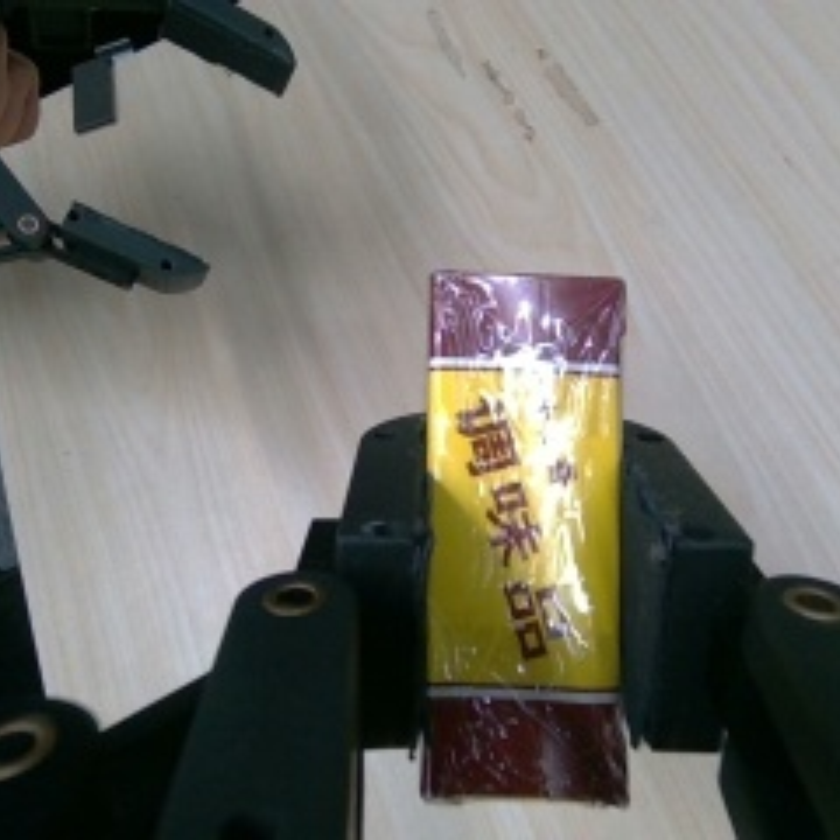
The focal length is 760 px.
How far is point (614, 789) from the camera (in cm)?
8.4
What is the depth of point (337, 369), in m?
0.306
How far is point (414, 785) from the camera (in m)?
0.248
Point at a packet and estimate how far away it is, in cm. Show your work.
Position in the image: (523, 729)
Opposite edges: (525, 278), (525, 796)
Size in pixels = 796 - 278 = 518 px
Physical size ~ 6.0 cm
Depth = focal length * physical size / size in pixels = 760 * 6.0 / 518 = 8.8 cm
